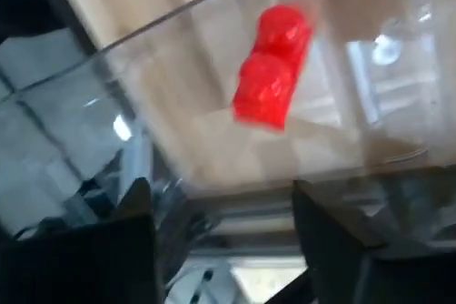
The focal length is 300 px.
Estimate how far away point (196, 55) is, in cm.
23.2
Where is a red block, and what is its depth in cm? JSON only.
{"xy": [272, 65], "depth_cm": 16.6}
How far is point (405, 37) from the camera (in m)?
0.180
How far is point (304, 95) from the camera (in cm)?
22.0
